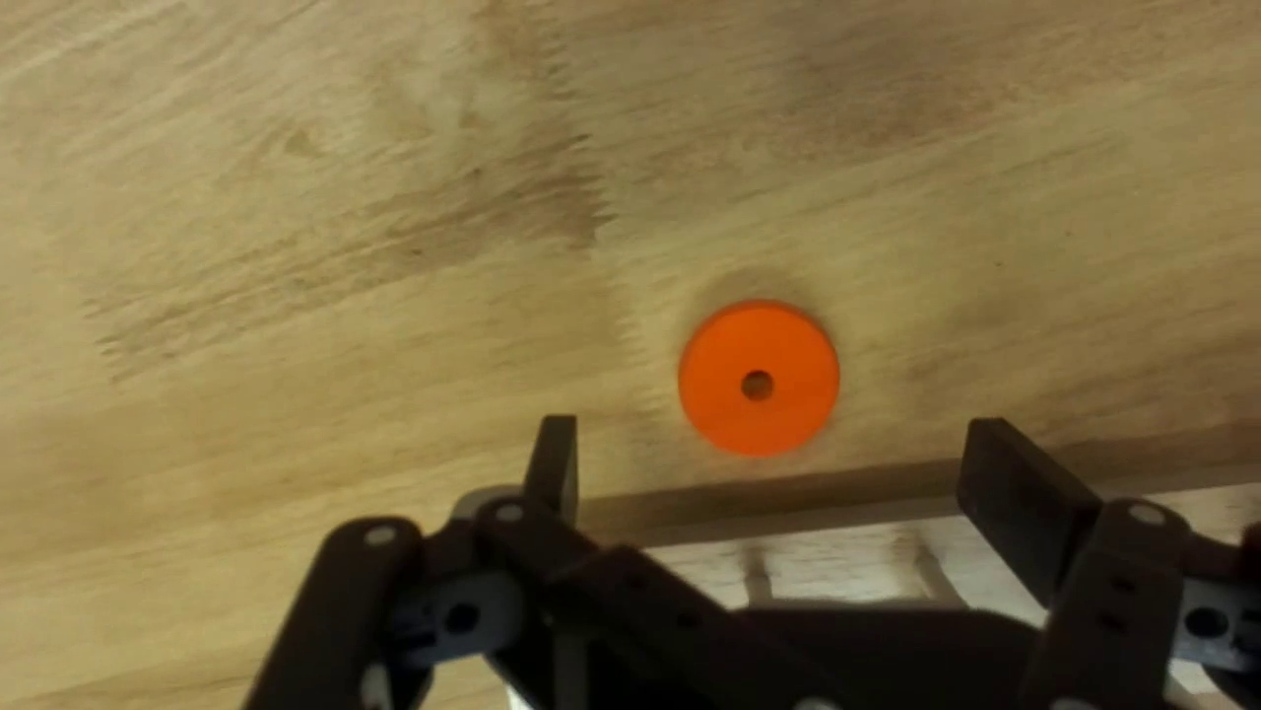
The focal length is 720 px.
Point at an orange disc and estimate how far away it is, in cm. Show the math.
Pixel: (724, 381)
Edges: (678, 378), (839, 378)
Apparent size = 839 − 678 = 161 px
Actual size ≈ 3.8 cm
Distance from the camera = focal length × actual size / apparent size = 720 × 3.8 / 161 = 17.0 cm
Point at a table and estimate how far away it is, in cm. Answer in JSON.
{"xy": [296, 395], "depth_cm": 18.5}
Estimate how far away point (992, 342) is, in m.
0.172
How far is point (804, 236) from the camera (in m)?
0.169
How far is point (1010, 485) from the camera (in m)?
0.140
